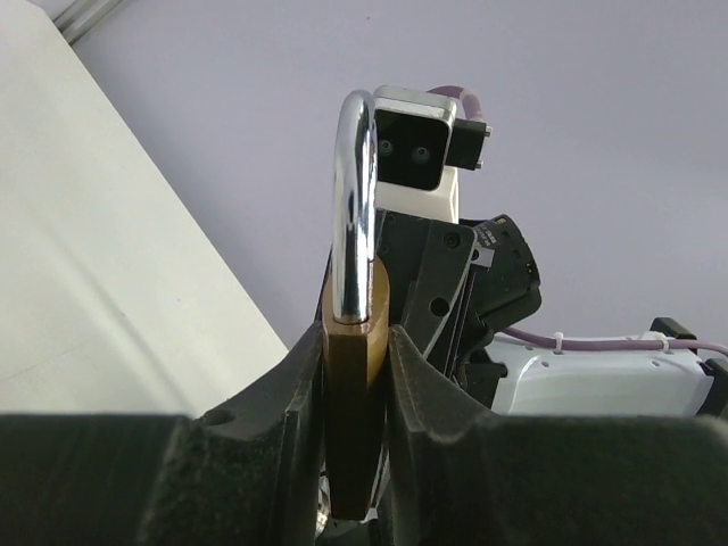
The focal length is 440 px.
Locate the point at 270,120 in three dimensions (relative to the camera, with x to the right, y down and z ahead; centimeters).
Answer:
(-14.8, -24.6, 67.9)

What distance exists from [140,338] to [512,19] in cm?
62.7

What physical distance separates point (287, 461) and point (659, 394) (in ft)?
1.195

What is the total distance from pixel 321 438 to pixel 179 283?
1.521 feet

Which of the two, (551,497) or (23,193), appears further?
(23,193)

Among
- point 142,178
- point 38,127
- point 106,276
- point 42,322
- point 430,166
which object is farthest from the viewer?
point 142,178

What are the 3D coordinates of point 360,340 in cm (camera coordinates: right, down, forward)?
(-0.1, 1.3, 9.6)

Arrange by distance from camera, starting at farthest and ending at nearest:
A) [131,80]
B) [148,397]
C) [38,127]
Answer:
1. [131,80]
2. [38,127]
3. [148,397]

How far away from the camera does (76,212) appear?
43.4 cm

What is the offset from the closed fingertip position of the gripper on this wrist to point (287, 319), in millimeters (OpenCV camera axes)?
(-128, 47, 588)

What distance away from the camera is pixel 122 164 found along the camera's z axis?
1.852 ft

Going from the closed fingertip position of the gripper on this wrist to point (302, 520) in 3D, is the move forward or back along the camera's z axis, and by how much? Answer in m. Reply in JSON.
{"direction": "back", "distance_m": 0.059}

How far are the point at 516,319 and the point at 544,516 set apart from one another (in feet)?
0.948

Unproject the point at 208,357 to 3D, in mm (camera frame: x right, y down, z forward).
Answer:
(-175, 87, 490)

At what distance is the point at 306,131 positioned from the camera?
0.678 metres

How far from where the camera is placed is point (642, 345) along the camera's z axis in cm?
35.8

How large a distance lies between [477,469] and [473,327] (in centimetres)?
26.0

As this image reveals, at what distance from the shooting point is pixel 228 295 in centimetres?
61.2

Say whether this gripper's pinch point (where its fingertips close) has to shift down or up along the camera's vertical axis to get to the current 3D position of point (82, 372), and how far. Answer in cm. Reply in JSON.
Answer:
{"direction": "down", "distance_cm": 5.3}

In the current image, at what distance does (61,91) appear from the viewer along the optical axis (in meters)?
0.541

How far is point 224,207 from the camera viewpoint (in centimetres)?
70.9

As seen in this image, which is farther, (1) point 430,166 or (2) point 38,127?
(2) point 38,127

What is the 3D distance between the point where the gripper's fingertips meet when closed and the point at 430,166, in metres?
0.109

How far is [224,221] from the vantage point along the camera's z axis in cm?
71.4

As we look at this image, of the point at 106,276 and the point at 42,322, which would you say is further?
the point at 106,276

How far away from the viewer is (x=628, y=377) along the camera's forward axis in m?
0.335

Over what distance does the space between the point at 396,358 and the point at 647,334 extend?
13.87 inches
